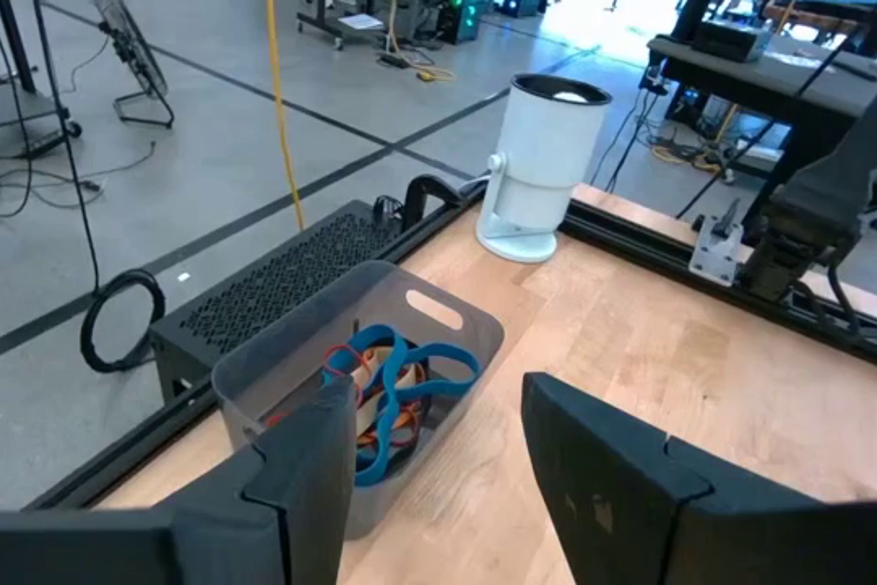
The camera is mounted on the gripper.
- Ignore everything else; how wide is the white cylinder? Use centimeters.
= 9.6
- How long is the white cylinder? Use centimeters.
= 17.1
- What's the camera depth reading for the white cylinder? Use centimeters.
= 51.9
